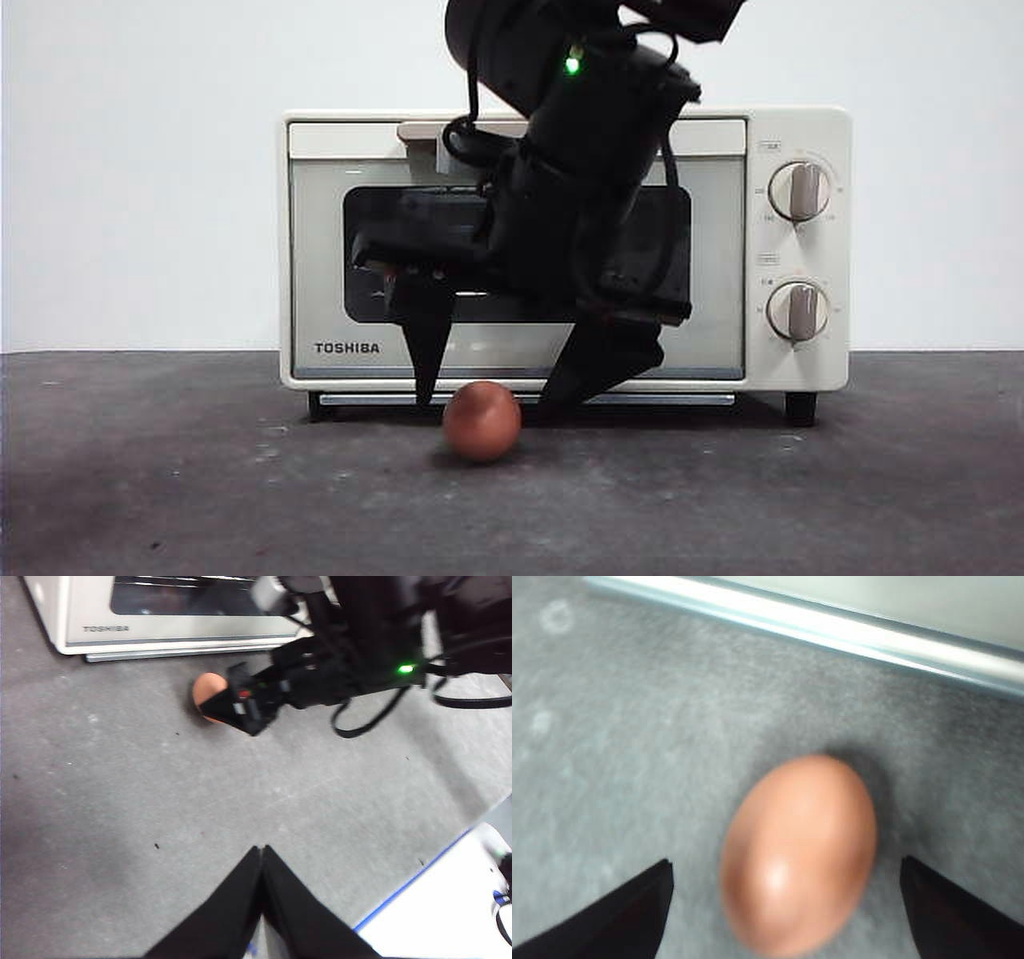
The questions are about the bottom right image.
Query: open gripper how much for the egg at x=800, y=856, in mm? Digits only.
Result: 43
Query: What depth does the camera see the egg at x=800, y=856 at, in mm? Digits only.
Result: 118
